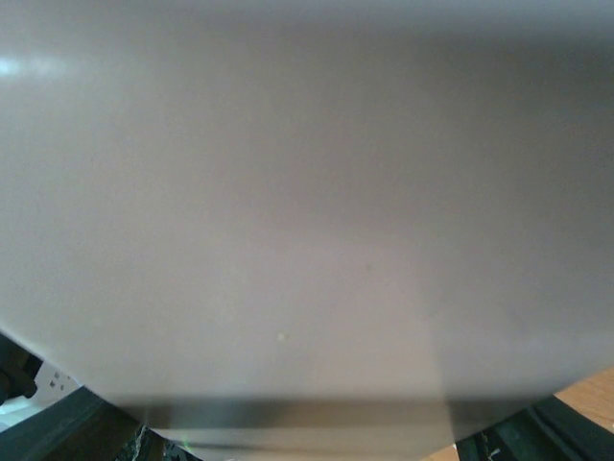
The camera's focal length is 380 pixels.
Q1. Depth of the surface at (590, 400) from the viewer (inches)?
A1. It's 11.5 in away.

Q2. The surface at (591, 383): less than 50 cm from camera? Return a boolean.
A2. True

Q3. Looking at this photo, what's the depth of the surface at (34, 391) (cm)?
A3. It's about 34.3 cm away.

